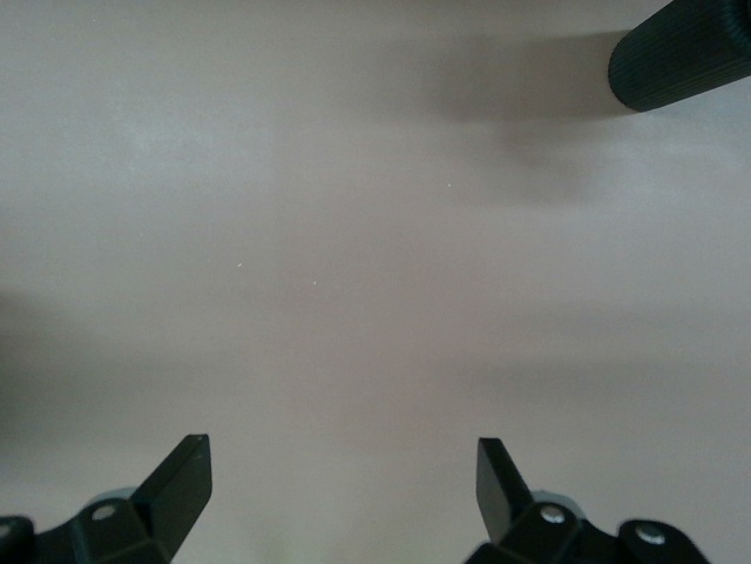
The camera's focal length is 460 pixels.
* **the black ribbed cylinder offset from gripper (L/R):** Right 0.28 meters.
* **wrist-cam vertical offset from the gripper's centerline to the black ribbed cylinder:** Up 0.23 meters.
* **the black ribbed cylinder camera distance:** 0.39 meters.
